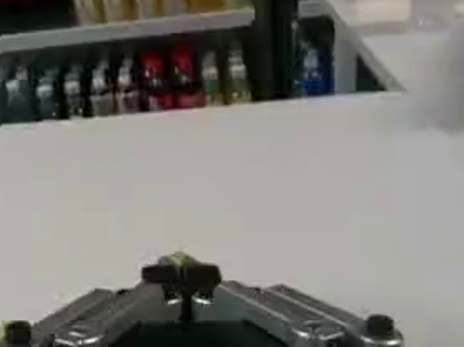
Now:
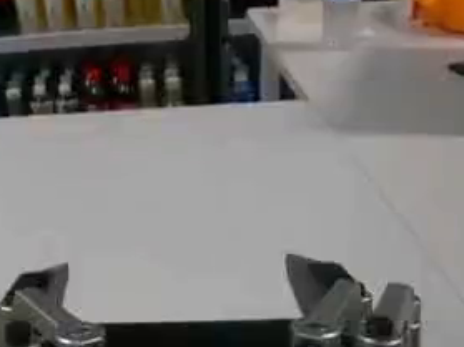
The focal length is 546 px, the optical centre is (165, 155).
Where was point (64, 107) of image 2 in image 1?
[124, 99]
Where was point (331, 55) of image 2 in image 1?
[423, 37]
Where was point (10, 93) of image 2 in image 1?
[69, 87]
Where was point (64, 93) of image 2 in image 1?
[123, 86]
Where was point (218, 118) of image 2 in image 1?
[301, 116]
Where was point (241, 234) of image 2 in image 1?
[345, 262]
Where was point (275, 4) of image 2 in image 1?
out of view
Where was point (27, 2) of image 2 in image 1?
out of view
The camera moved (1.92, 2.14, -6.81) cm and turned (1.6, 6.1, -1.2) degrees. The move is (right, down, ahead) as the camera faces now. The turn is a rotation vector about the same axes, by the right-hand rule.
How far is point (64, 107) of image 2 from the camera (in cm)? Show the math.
Match in image 1: (124, 99)
Lens distortion: small
Without the rotation = (124, 99) rotated by (-1.6, -6.1, 1.2) degrees = (66, 112)
Shift in y = 112 − 107 = 5 px, too small to triangulate
Depth by eye ≈ 141.9 cm
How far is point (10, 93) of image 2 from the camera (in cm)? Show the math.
Match in image 1: (69, 87)
Lens distortion: small
Without the rotation = (69, 87) rotated by (-1.6, -6.1, 1.2) degrees = (9, 98)
Shift in y = 98 − 93 = 5 px, too small to triangulate
Depth by eye ≈ 142.7 cm
